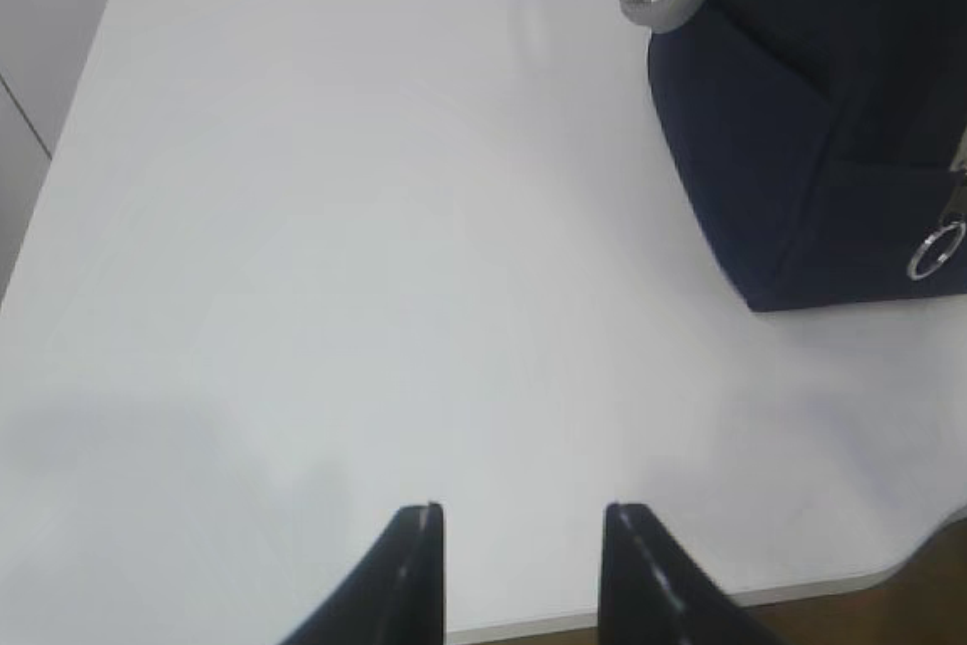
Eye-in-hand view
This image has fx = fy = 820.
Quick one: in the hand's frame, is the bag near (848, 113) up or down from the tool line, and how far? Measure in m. It's 0.042 m up.
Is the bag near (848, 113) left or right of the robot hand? The answer is right.
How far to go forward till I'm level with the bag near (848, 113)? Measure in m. About 0.231 m along the axis.
